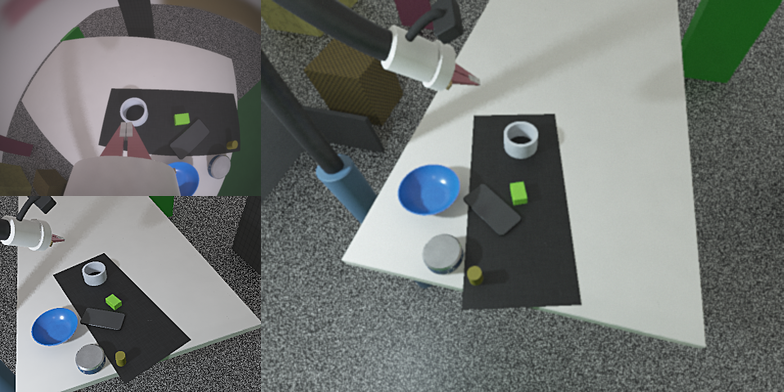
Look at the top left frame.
> gripper has to go left to reach the bowl? Write 1 for yes and 0 for no.
0
> Say whether the block is less than 200 mm from the pincer tips. Write 1 for yes and 0 for no.
0
> Tell the distance of the fingers tips to the cylinder at 232,145. [mm] Tell me briefly.
380 mm from the fingertips.
